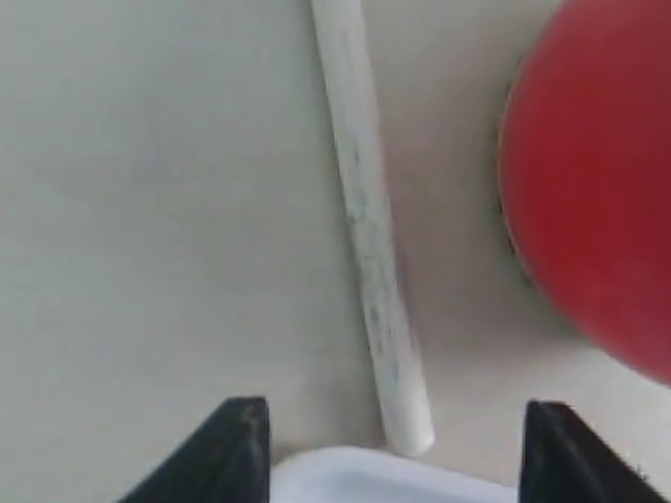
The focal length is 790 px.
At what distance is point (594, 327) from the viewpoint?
20.1 cm

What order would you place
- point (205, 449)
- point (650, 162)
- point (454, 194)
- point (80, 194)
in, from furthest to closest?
point (454, 194) → point (80, 194) → point (650, 162) → point (205, 449)

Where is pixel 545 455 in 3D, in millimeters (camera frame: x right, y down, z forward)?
(28, 27, 104)

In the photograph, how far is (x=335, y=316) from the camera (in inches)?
9.01

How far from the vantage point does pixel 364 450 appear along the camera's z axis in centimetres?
22.5

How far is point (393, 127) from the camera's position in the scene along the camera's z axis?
0.235 metres

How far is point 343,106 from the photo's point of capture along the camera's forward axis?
230 mm

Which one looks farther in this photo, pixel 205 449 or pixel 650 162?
pixel 650 162

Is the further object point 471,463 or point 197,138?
point 471,463

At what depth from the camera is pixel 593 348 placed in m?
0.253

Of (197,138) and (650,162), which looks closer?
(650,162)

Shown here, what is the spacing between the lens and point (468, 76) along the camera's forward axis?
242 mm

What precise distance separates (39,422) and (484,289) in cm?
12.9

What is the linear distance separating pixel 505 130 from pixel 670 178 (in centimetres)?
7.3

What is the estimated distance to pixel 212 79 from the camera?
220 millimetres

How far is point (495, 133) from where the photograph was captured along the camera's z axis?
242mm

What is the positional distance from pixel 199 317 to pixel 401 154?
0.076 metres

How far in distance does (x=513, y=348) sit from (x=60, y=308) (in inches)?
5.19

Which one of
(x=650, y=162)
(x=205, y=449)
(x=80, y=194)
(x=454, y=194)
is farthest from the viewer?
(x=454, y=194)

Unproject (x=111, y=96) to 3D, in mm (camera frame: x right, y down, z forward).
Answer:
(-58, -41, 213)

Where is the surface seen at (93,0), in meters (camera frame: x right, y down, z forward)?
(-0.063, -0.065, 0.212)

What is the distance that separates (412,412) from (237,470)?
0.465 feet

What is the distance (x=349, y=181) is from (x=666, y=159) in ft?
0.320
